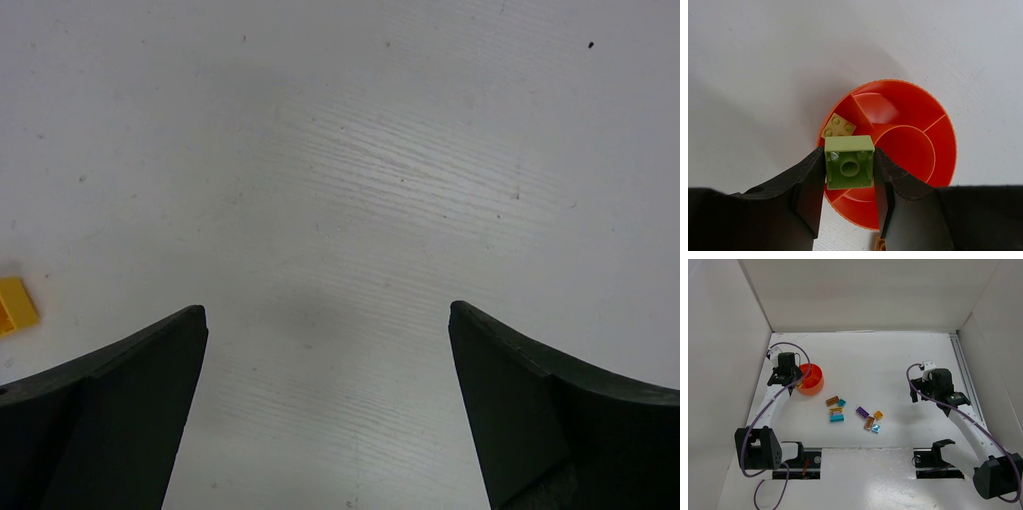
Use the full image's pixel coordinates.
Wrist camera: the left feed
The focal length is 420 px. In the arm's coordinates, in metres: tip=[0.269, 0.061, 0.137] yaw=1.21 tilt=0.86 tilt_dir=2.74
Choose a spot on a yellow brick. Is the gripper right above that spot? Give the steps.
Yellow brick: at (15, 306)
Going straight down, the gripper lands at: (327, 286)
Offset right in the image ≈ -0.182 m
Offset up in the image ≈ -0.008 m
Image right, in the arm's axes = (cos(yaw), sin(yaw)) = (cos(1.21), sin(1.21)) = (0.353, 0.936)
Image up, in the arm's axes = (-sin(yaw), cos(yaw)) = (-0.936, 0.353)
Move = offset right * image right + offset up * image up = -0.182 * (0.353, 0.936) + (-0.008) * (-0.936, 0.353) = (-0.057, -0.173) m
Target = tip + move = (0.269, 0.061) + (-0.057, -0.173) = (0.212, -0.112) m
Distance to move = sqrt((-0.057)^2 + (-0.173)^2) = 0.182 m
Lined up (within 0.02 m)? 0.182 >= 0.02, so no
